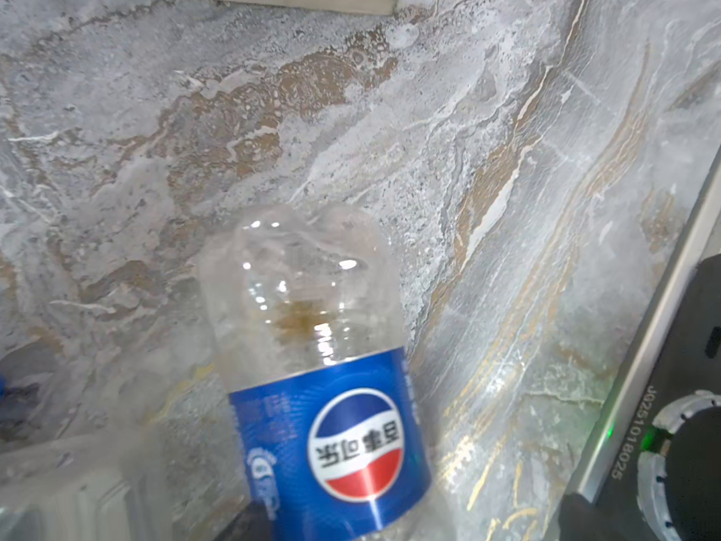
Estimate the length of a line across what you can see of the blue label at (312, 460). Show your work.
True span ≈ 4.7 cm
Edges: (248, 478), (419, 432)
Apparent span = sqrt((419 - 248)^2 + (478 - 432)^2) = 177 px
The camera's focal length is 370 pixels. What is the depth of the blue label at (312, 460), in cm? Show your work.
Depth = focal length * true span / apparent span = 370 * 4.7 / 177 = 9.8 cm
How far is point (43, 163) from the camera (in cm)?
14.9
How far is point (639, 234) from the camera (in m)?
0.19
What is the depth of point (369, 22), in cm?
18.1
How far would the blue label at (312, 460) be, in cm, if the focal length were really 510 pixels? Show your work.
Depth = focal length * true span / apparent span = 510 * 4.7 / 177 = 13.5 cm
